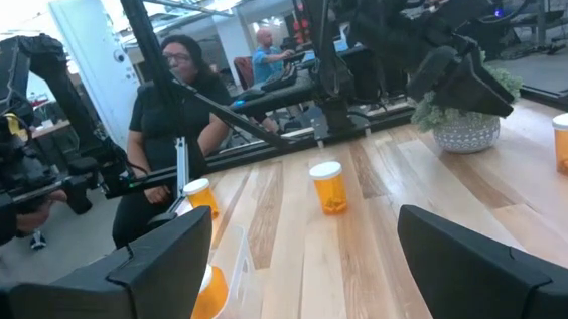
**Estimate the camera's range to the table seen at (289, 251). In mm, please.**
417 millimeters

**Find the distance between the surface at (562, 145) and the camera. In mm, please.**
391 millimeters

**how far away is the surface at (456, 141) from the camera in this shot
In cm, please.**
50.2 centimeters

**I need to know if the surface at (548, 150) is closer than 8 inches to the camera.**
no

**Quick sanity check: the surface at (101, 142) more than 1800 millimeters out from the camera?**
no

